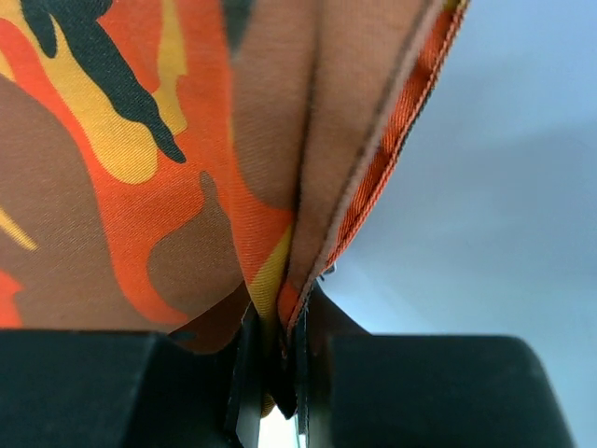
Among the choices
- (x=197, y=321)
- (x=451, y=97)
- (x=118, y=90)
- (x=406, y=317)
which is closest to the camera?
(x=197, y=321)

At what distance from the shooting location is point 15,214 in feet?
0.470

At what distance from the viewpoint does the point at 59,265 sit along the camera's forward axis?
0.147 metres

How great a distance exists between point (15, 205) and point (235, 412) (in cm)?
13.3

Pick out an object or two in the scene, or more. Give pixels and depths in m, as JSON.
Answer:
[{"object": "camouflage cloth", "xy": [122, 168], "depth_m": 0.149}]

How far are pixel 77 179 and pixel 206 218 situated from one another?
55mm

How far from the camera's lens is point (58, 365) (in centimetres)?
3.2

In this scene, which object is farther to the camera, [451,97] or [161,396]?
[451,97]

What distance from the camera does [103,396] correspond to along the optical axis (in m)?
0.031

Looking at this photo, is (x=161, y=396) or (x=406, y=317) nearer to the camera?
(x=161, y=396)

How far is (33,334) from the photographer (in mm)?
34

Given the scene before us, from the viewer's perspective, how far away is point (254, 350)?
9.0 centimetres

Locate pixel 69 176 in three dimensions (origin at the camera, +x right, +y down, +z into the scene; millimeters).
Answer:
(-94, -22, 149)

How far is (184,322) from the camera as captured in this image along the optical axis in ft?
0.521

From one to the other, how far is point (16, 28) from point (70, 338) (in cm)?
15.4

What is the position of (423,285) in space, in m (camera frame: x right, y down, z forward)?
(0.074, 0.033, 0.217)

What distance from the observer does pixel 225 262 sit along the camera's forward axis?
158 millimetres

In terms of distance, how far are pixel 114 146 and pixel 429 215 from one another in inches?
6.31
